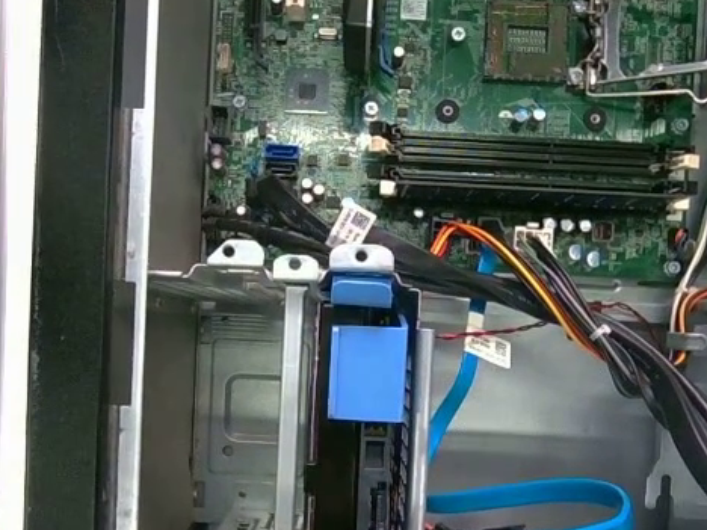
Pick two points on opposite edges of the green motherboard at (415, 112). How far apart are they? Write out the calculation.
Actual span ≈ 24.2 cm
Opposite edges: (212, 97), (688, 133)
Span in the image = √((688 - 212)² + (133 - 97)²) = 477 px
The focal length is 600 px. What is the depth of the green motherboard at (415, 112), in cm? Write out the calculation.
Depth = focal length × actual span / span in the image = 600 × 24.2 / 477 = 30.4 cm
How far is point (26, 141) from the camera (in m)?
0.322
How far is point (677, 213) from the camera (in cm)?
30.3
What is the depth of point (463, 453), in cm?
32.5
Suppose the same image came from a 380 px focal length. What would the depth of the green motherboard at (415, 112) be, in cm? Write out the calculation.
Depth = focal length × actual span / span in the image = 380 × 24.2 / 477 = 19.3 cm
